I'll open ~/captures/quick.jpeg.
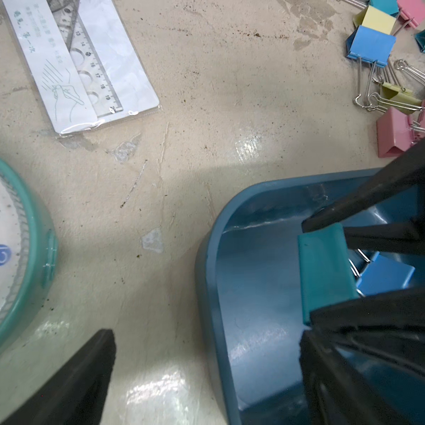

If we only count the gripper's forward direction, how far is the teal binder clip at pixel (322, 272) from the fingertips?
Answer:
~3.5 cm.
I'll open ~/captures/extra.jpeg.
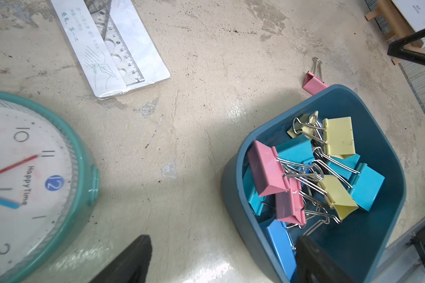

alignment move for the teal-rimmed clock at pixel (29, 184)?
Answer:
12.3 cm to the left and 2.2 cm up.
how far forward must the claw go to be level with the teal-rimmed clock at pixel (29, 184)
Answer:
~2.2 cm.
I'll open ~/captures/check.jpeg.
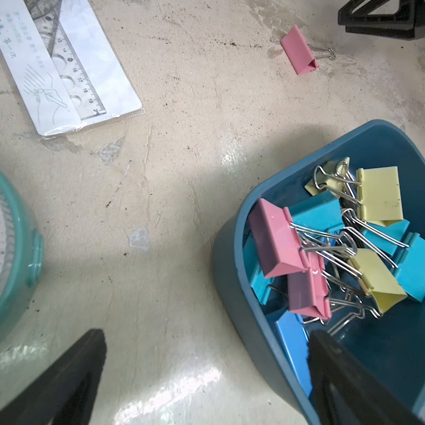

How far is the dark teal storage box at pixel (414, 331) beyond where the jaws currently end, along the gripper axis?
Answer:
~6.7 cm.
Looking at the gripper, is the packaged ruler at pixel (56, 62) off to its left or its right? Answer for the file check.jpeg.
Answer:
Left.
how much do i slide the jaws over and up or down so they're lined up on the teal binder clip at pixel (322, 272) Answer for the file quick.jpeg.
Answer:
5.7 cm to the right and 0.3 cm up.
